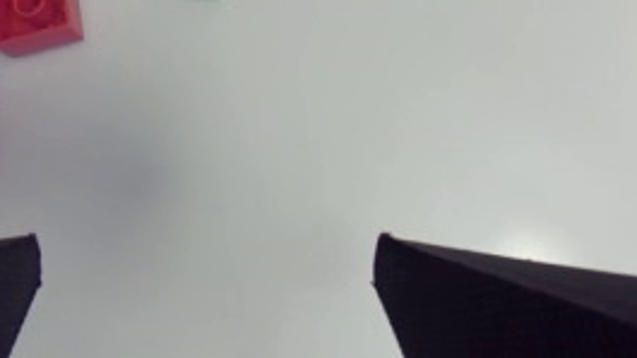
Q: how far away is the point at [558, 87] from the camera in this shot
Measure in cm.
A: The depth is 22.4cm.
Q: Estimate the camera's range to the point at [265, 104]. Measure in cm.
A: The depth is 20.6cm.
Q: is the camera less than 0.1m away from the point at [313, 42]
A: no
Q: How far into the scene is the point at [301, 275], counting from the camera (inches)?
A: About 8.1in.
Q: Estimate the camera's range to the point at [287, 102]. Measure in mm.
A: Estimated at 207mm.
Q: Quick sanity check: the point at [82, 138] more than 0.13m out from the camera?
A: yes
